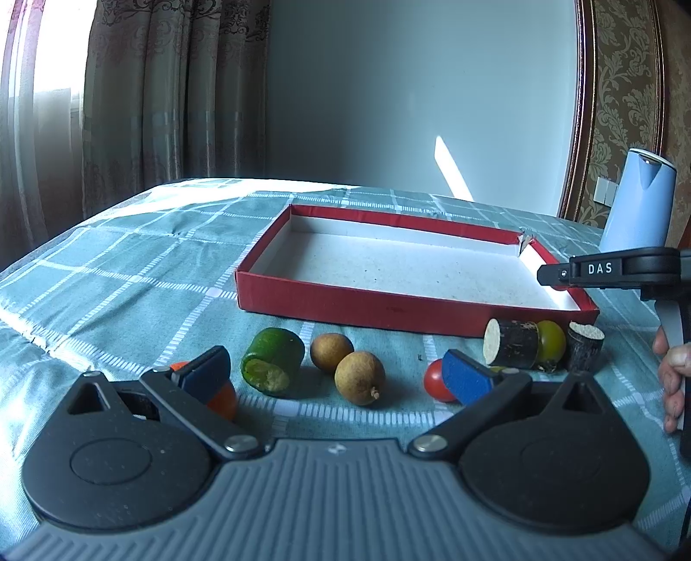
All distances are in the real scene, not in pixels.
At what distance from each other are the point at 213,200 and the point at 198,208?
5.5 cm

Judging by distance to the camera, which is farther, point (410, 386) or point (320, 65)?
point (320, 65)

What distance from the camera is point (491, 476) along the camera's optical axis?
46mm

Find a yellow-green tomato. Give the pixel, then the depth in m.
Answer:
(552, 341), 0.193 m

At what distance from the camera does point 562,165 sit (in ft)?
2.916

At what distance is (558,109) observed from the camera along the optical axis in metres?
0.835

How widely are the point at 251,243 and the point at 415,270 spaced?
18.7 cm

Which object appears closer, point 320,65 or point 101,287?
point 101,287

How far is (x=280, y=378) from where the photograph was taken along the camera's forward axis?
169 mm

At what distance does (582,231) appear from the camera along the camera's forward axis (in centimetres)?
59.8

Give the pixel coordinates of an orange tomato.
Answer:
[226, 399]

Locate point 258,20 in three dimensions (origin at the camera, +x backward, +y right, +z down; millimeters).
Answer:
(-1029, -333, -1082)

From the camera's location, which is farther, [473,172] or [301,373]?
[473,172]

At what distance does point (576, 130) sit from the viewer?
0.769 metres

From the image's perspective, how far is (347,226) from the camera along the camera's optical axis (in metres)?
0.394

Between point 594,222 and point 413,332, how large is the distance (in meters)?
1.087

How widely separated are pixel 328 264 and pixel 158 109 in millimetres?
785

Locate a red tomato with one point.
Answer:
(434, 380)

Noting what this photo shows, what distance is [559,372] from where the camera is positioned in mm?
198

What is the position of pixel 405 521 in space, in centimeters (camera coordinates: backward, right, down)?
(-3.9, 1.1, 4.0)
